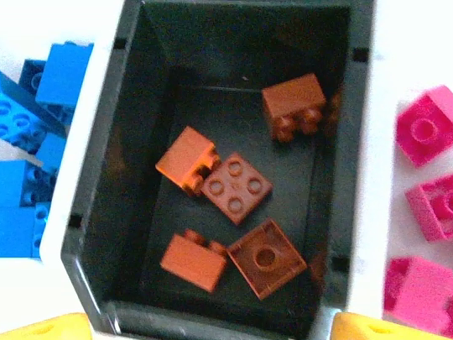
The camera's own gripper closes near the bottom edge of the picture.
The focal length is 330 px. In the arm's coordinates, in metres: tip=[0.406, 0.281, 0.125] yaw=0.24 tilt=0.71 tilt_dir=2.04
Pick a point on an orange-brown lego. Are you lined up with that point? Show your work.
Orange-brown lego: at (268, 259)
Spot straight below the gripper: (245, 306)
Error right in the picture ≈ 0.015 m
Error up in the picture ≈ 0.026 m
Picture right, in the arm's axes = (cos(yaw), sin(yaw)) = (cos(0.24), sin(0.24)) = (0.971, 0.238)
Picture up, in the arm's axes = (-sin(yaw), cos(yaw)) = (-0.238, 0.971)
Move = error right × picture right + error up × picture up = 0.015 × (0.971, 0.238) + 0.026 × (-0.238, 0.971) = (0.008, 0.029) m
Goal = tip + move = (0.406, 0.281) + (0.008, 0.029) = (0.414, 0.310) m
Distance to move = √(0.008² + 0.029²) = 0.030 m
Lined up (within 0.02 m)? 0.030 ≥ 0.02, so no
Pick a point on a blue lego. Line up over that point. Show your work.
Blue lego: at (2, 184)
Spot straight below the gripper: (245, 306)
Error right in the picture ≈ -0.150 m
Error up in the picture ≈ 0.076 m
Picture right, in the arm's axes = (cos(yaw), sin(yaw)) = (cos(0.24), sin(0.24)) = (0.971, 0.238)
Picture up, in the arm's axes = (-sin(yaw), cos(yaw)) = (-0.238, 0.971)
Move = error right × picture right + error up × picture up = -0.150 × (0.971, 0.238) + 0.076 × (-0.238, 0.971) = (-0.164, 0.038) m
Goal = tip + move = (0.406, 0.281) + (-0.164, 0.038) = (0.242, 0.319) m
Distance to move = √((-0.164)² + 0.038²) = 0.168 m
Already lined up (within 0.02 m)? 0.168 ≥ 0.02, so no
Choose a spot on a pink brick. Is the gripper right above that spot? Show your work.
Pink brick: at (437, 121)
Spot straight below the gripper: (245, 306)
Error right in the picture ≈ 0.108 m
Error up in the picture ≈ 0.097 m
Picture right, in the arm's axes = (cos(yaw), sin(yaw)) = (cos(0.24), sin(0.24)) = (0.971, 0.238)
Picture up, in the arm's axes = (-sin(yaw), cos(yaw)) = (-0.238, 0.971)
Move = error right × picture right + error up × picture up = 0.108 × (0.971, 0.238) + 0.097 × (-0.238, 0.971) = (0.082, 0.120) m
Goal = tip + move = (0.406, 0.281) + (0.082, 0.120) = (0.488, 0.401) m
Distance to move = √(0.082² + 0.120²) = 0.145 m
Lined up (within 0.02 m)? 0.145 ≥ 0.02, so no
